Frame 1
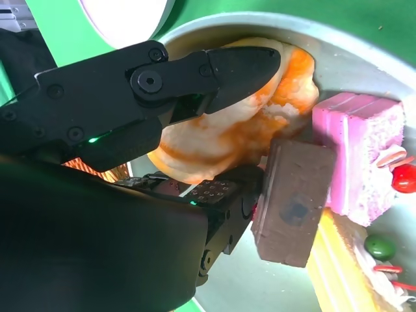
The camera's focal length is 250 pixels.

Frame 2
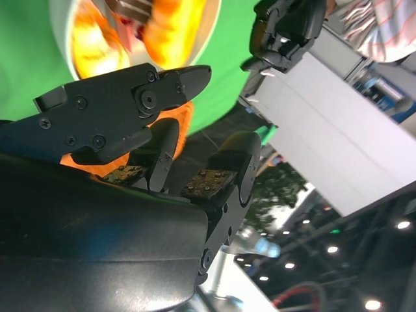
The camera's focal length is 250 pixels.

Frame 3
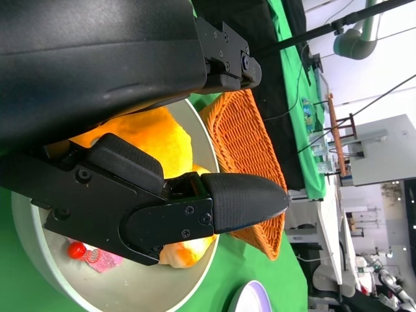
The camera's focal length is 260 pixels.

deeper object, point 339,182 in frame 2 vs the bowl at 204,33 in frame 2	point 339,182 in frame 2
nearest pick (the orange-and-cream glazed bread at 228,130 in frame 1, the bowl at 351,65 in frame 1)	bowl
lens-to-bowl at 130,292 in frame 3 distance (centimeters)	21.7
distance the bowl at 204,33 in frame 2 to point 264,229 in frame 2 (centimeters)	439.1
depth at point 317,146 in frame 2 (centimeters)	259.5
